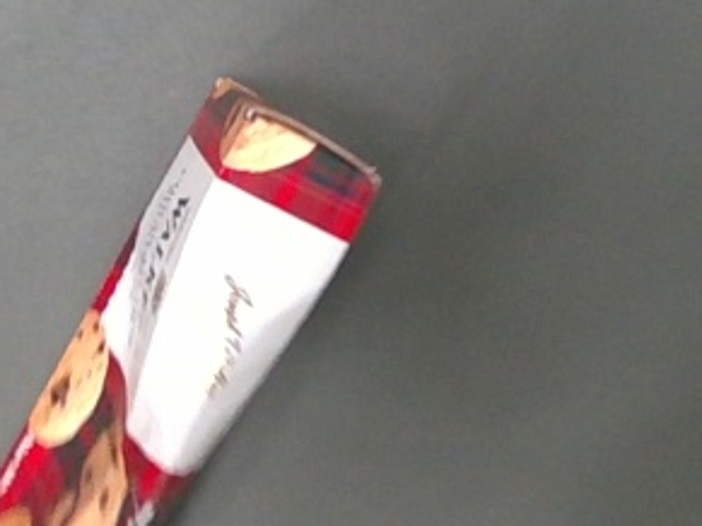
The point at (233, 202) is 0.082 metres above the work surface.
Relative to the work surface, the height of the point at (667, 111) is 0.000 metres.
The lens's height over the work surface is 0.332 metres.
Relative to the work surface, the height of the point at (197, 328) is 0.084 metres.
